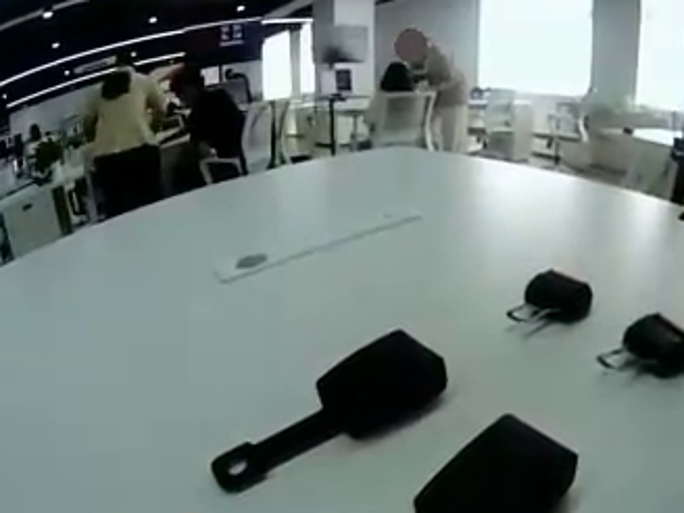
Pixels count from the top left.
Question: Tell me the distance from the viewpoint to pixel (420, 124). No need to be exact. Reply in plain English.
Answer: The z-distance from the camera to pixel (420, 124) is 268 cm.

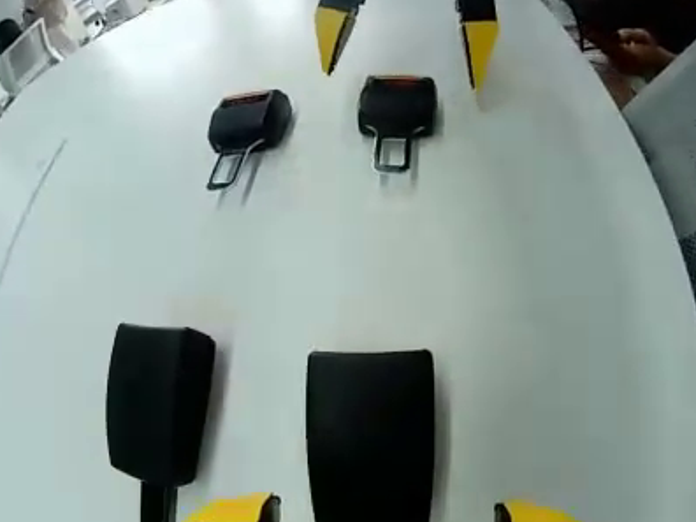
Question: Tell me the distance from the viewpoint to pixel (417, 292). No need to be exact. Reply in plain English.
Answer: The z-distance from the camera to pixel (417, 292) is 18 cm.

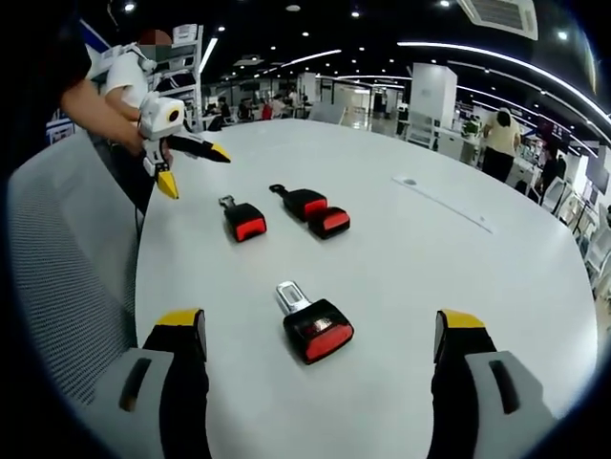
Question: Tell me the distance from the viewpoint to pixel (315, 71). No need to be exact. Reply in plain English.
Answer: The z-distance from the camera to pixel (315, 71) is 571 cm.

